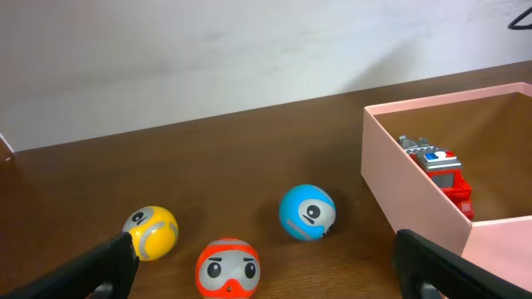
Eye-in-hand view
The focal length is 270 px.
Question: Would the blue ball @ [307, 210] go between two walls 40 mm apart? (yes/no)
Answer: no

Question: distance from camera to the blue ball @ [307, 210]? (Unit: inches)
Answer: roughly 10.4 in

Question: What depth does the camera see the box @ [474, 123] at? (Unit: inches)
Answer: roughly 13.1 in

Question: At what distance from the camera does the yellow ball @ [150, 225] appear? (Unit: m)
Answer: roughly 0.276 m

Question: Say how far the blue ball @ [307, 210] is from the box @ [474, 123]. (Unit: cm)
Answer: roughly 24.7 cm

